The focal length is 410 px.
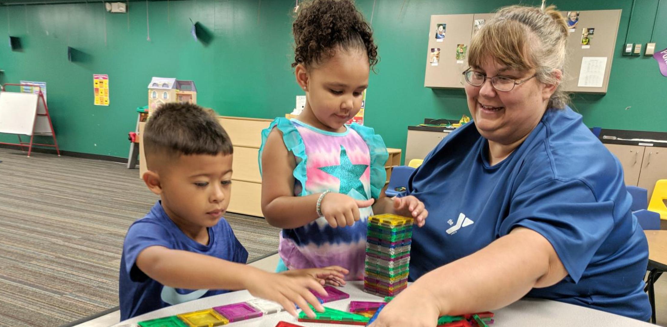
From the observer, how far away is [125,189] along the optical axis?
5.67 meters

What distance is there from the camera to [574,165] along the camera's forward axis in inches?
35.2

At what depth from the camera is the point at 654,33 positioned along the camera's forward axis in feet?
15.0

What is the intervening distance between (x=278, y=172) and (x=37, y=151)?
9.82 metres

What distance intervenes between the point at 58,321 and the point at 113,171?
5.35 metres

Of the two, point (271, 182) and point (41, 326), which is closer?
point (271, 182)

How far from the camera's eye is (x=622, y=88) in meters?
4.74

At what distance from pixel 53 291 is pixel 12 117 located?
7348 mm

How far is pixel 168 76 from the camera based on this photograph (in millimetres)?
7420

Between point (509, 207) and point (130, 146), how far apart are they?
803cm

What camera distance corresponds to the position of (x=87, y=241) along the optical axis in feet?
11.6

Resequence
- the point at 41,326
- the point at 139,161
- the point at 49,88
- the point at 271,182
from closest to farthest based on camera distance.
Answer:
the point at 271,182 → the point at 41,326 → the point at 139,161 → the point at 49,88

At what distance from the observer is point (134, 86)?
25.2ft

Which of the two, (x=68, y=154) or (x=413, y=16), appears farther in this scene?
(x=68, y=154)

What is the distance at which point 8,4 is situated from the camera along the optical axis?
853 cm

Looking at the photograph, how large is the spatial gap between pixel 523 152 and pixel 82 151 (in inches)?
363

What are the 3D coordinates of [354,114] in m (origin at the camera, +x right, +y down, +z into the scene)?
(0.06, -0.14, 1.21)

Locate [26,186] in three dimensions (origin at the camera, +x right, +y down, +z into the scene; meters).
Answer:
(-4.13, 0.31, 5.47)

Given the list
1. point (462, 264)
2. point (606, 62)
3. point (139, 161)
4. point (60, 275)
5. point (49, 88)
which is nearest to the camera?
point (462, 264)

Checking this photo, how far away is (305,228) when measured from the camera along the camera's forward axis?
113 cm

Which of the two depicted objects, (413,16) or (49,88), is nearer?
(413,16)

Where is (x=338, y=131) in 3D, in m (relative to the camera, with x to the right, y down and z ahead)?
(0.01, -0.10, 1.25)

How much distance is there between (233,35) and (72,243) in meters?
4.38
